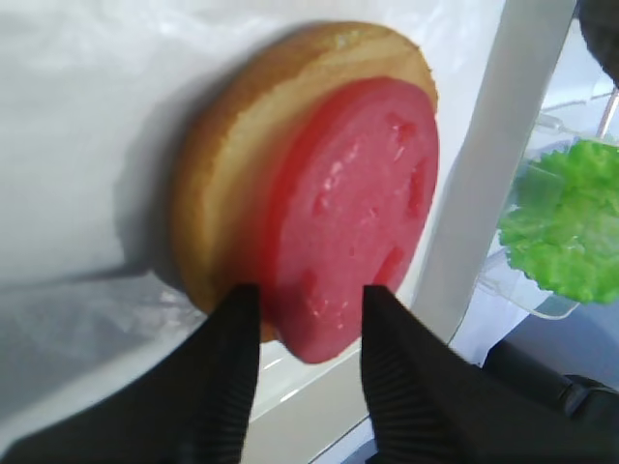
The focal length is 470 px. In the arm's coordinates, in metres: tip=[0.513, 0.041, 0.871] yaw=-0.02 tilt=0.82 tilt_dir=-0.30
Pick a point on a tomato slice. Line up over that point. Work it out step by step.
Tomato slice: pixel (354, 213)
Going straight down, the gripper lands at: (299, 308)
Offset right in the image ≈ 0.022 m
Offset up in the image ≈ 0.019 m
Image right, in the arm's axes = (cos(yaw), sin(yaw)) = (cos(-0.02), sin(-0.02)) = (1.000, -0.020)
Image up, in the arm's axes = (-sin(yaw), cos(yaw)) = (0.020, 1.000)
Move = offset right * image right + offset up * image up = 0.022 * (1.000, -0.020) + 0.019 * (0.020, 1.000) = (0.022, 0.019) m
Target = tip + move = (0.513, 0.041) + (0.022, 0.019) = (0.535, 0.060) m
Length of the move = sqrt(0.022^2 + 0.019^2) = 0.029 m
Lined up before the move (within 0.02 m)? 0.029 >= 0.02, so no
